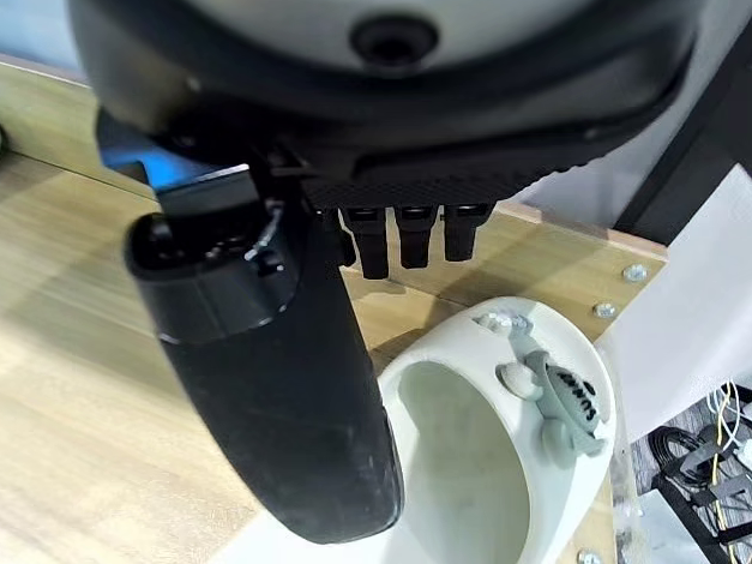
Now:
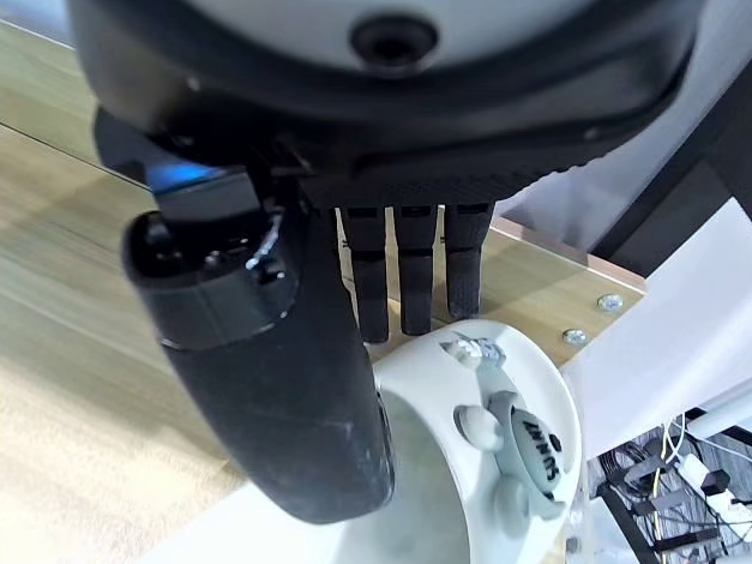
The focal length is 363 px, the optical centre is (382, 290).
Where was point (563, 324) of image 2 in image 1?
[590, 299]
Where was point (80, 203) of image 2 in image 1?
hidden
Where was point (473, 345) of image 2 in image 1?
[502, 316]
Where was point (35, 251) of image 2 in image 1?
[115, 273]
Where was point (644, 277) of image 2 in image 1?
[665, 245]
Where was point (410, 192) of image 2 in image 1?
on the gripper
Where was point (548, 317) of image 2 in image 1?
[575, 293]
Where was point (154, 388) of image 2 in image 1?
hidden
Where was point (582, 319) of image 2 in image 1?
[608, 292]
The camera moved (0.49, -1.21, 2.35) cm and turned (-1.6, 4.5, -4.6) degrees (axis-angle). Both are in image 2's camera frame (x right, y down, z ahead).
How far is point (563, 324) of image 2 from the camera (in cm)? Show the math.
In image 1: (590, 299)
Lens distortion: small
With the camera's turn undone = (590, 299) rotated by (1.6, -4.5, 4.6) degrees = (553, 304)
Parallax in y = 304 - 324 = -20 px
Pixels from centre = 304 - 290 = 14 px
Depth = (focal length × move down - pixels from centre × move ahead) / parallax = (363 × (-1.21) - 14 × 2.35) / (-20) = (-439.23 - 32.9) / (-20) = -472.13 / (-20) = 23.6 cm
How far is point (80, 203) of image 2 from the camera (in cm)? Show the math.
In image 1: hidden, so can't triangulate
Depth ≈ 23.7 cm
